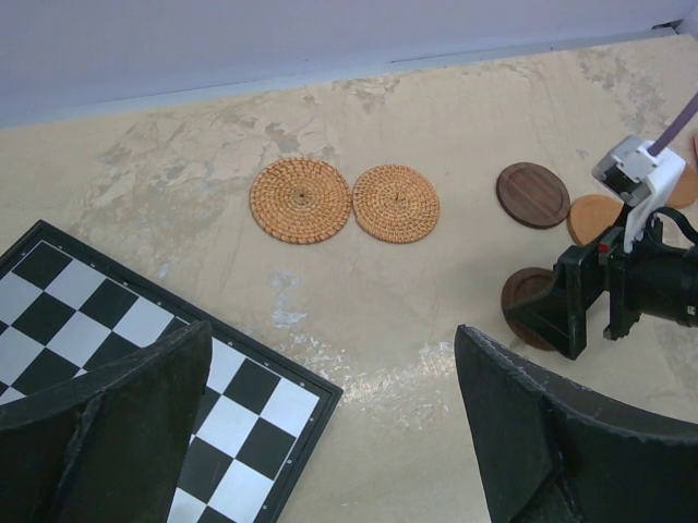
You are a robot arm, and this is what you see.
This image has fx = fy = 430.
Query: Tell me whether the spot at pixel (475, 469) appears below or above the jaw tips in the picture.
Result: The spot at pixel (475, 469) appears below the jaw tips in the picture.
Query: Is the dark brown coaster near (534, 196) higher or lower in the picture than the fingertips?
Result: In the picture, the dark brown coaster near (534, 196) appears higher than the fingertips.
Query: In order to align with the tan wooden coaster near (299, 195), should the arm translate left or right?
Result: Pretty sure it's left.
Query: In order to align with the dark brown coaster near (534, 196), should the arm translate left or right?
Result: Pretty sure it's right.
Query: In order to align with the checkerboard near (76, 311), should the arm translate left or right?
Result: Pretty sure it's left.
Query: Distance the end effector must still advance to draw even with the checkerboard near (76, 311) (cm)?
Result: About 12.8 cm.
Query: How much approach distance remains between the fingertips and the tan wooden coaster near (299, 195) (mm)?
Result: Around 275 mm to go.
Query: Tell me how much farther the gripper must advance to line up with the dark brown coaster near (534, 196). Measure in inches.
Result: Close to 12.1 in.
